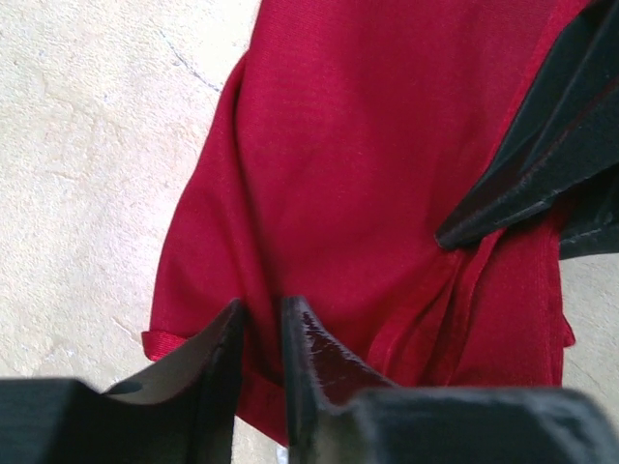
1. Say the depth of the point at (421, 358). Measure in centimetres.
14
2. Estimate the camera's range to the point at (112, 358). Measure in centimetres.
17
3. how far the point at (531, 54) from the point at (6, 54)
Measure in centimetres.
19
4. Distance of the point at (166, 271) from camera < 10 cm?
nope
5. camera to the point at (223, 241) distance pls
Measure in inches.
6
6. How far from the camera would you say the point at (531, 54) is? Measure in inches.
5
